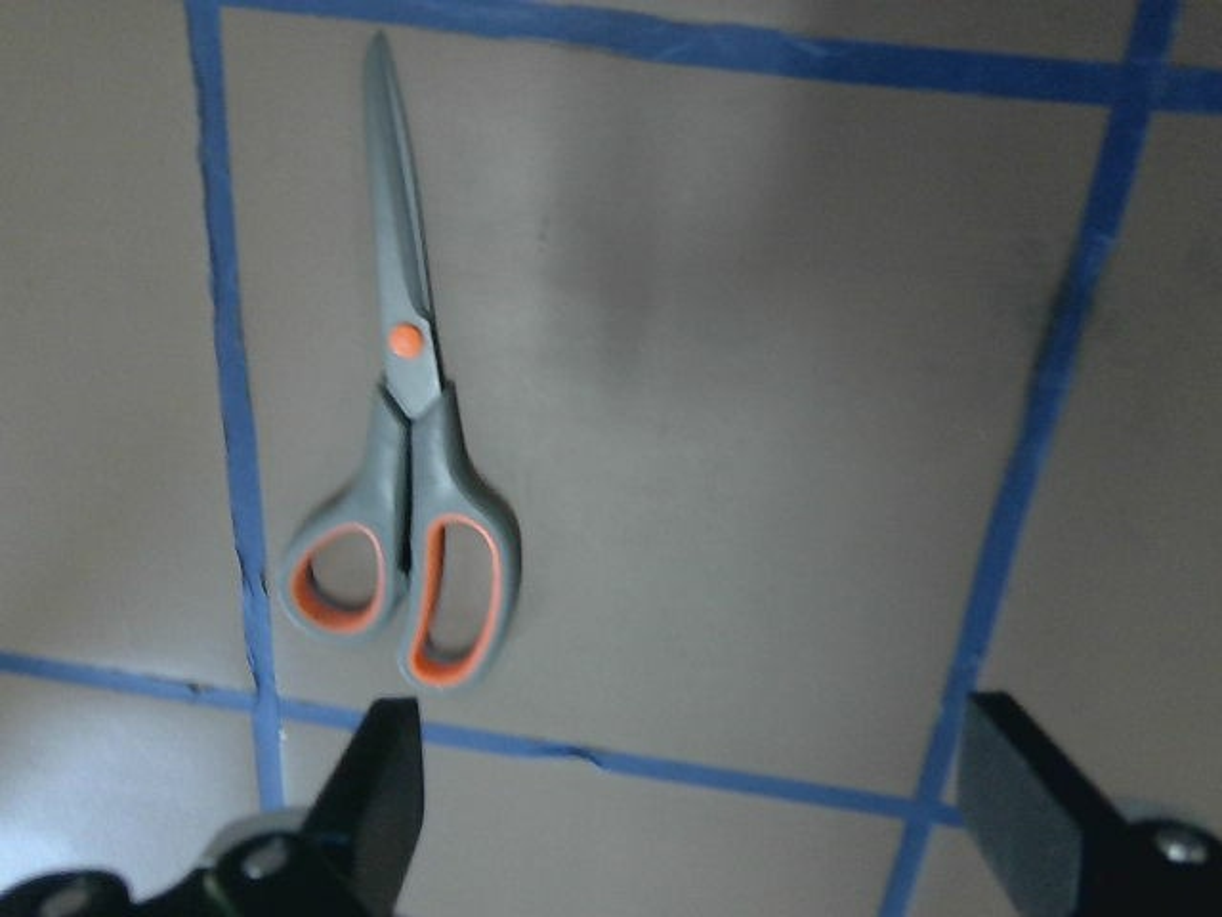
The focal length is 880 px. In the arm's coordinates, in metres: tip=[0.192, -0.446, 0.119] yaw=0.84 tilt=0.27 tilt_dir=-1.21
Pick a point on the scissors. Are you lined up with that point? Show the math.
Scissors: at (417, 488)
Where the gripper would land: (704, 504)
Gap right in the image ≈ -0.091 m
Gap up in the image ≈ 0.006 m
Image right, in the arm's axes = (cos(yaw), sin(yaw)) = (cos(0.84), sin(0.84)) = (0.667, 0.745)
Image up, in the arm's axes = (-sin(yaw), cos(yaw)) = (-0.745, 0.667)
Move = gap right × image right + gap up × image up = -0.091 × (0.667, 0.745) + 0.006 × (-0.745, 0.667) = (-0.065, -0.064) m
Target = tip + move = (0.192, -0.446) + (-0.065, -0.064) = (0.127, -0.510) m
Distance to move = √((-0.065)² + (-0.064)²) = 0.091 m
Lined up (within 0.02 m)? 0.091 ≥ 0.02, so no
